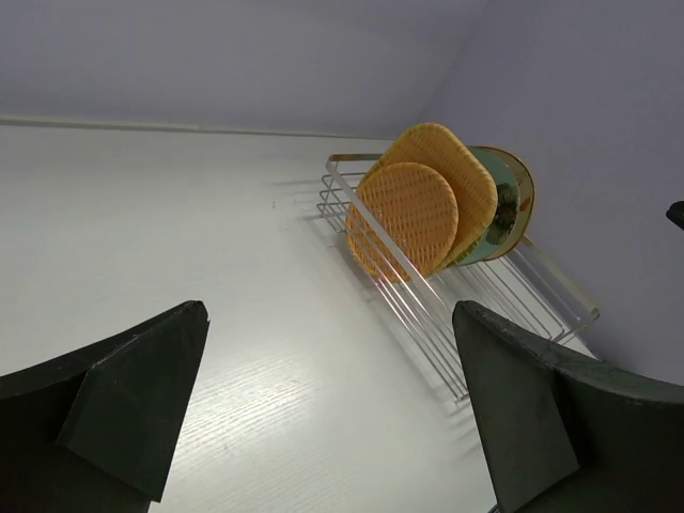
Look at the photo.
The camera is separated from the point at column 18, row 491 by 7 cm.
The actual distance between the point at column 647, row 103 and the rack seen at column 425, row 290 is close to 52 cm.
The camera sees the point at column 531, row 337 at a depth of 10 cm.
